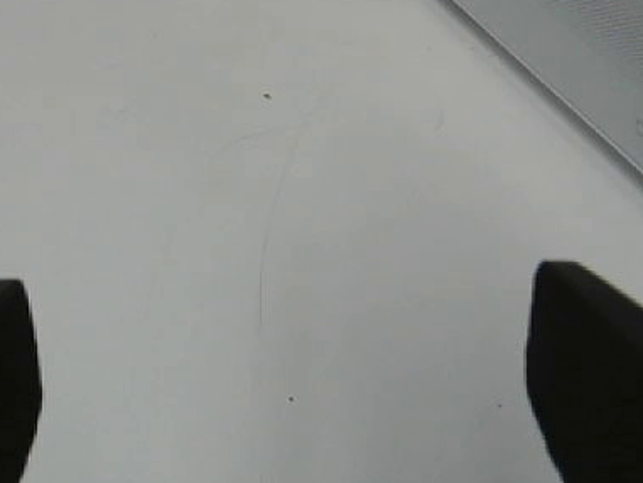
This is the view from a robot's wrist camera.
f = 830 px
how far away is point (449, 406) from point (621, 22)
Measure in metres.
0.197 metres.

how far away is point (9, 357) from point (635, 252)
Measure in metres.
0.368 metres.

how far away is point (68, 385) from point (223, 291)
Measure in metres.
0.083 metres.

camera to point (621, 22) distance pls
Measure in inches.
15.7 inches.

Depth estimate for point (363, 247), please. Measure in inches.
16.8 inches.

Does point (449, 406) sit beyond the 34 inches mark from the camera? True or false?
False.

